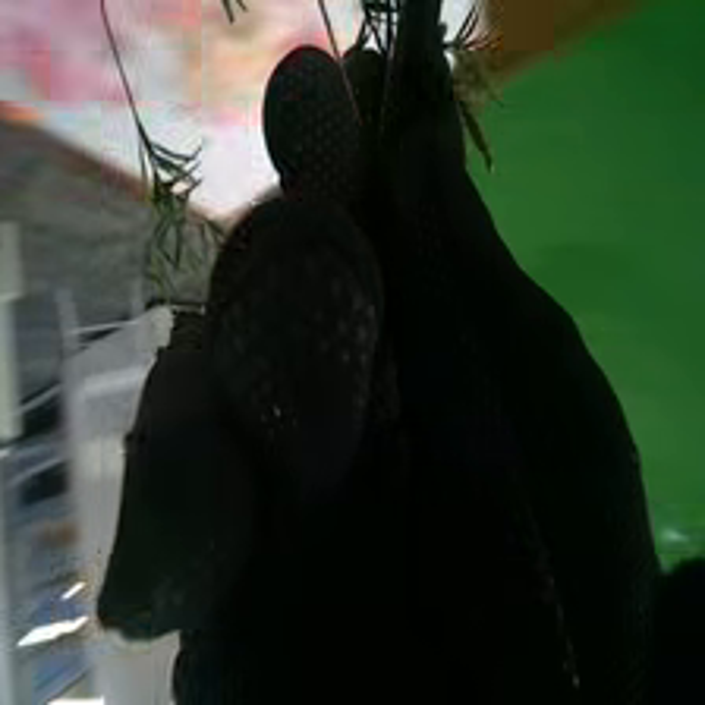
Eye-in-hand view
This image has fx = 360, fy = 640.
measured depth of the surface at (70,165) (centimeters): 28.6
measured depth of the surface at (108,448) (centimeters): 254.0
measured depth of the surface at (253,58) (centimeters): 26.1
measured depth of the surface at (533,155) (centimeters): 40.2
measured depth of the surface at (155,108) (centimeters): 26.9
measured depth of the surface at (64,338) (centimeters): 262.3
